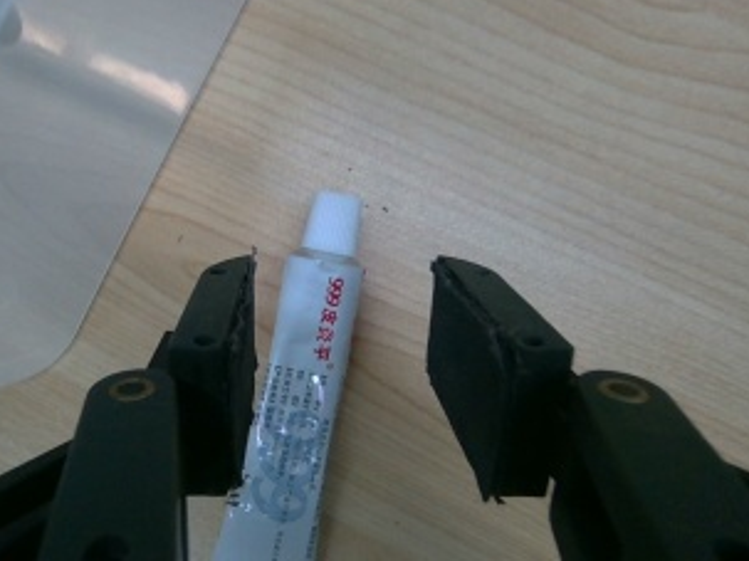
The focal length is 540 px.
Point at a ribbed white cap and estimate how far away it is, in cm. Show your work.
Position in the image: (332, 223)
Opposite edges: (328, 250), (339, 194)
Apparent span = √((339 - 328)² + (250 - 194)²) = 57 px
True span ≈ 1.6 cm
Depth = focal length · true span / apparent span = 540 · 1.6 / 57 = 15.2 cm
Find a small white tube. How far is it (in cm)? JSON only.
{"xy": [268, 532], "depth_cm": 13.5}
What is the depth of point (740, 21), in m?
0.15
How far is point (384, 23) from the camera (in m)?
0.16
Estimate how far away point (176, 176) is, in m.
0.16
